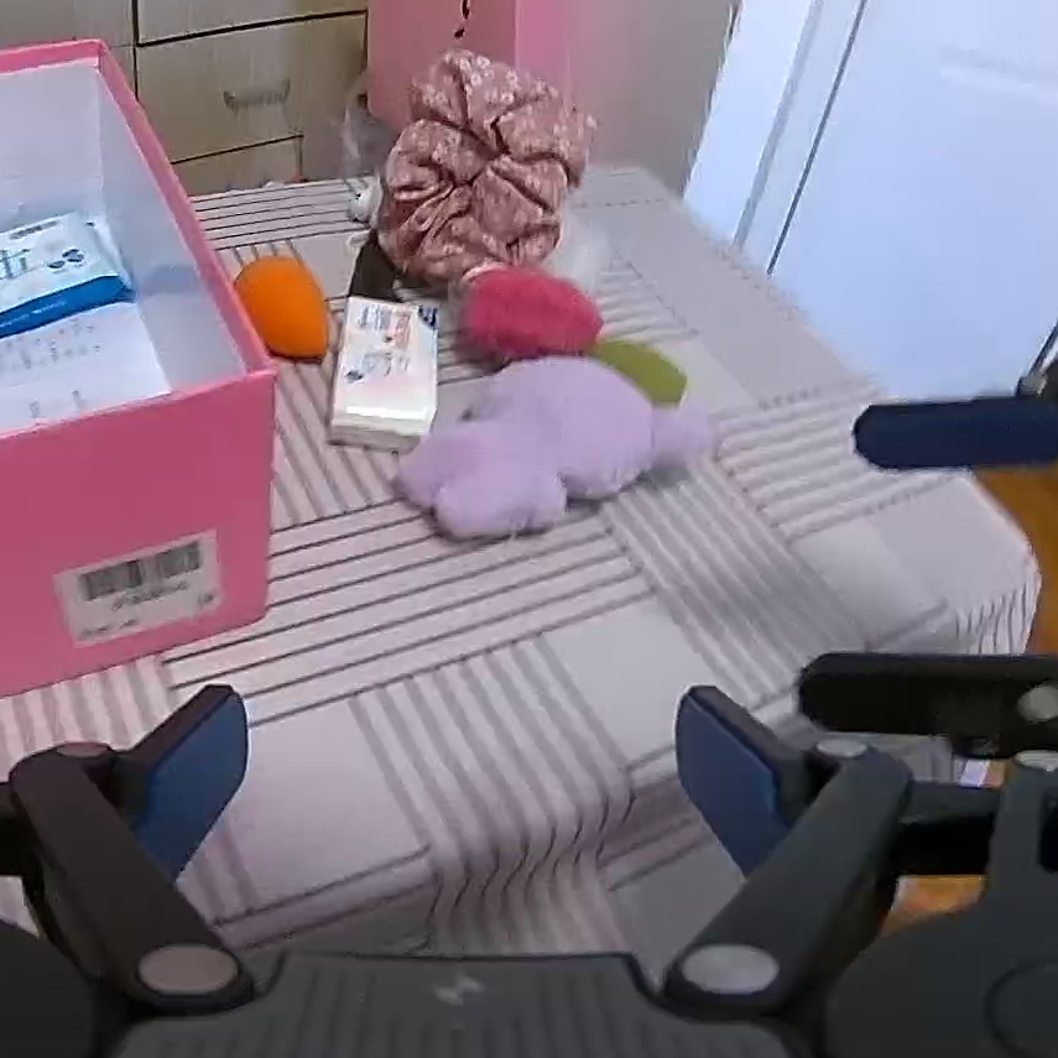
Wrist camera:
Question: To push the orange toy off the nearer of the photo's left and right edges, which side of it do I poke, left or right?
Answer: Right.

Question: If the red-pink pom is nudged a bit to the right in the camera view, does the horizontal gap between it and the orange toy shrink?
Answer: No.

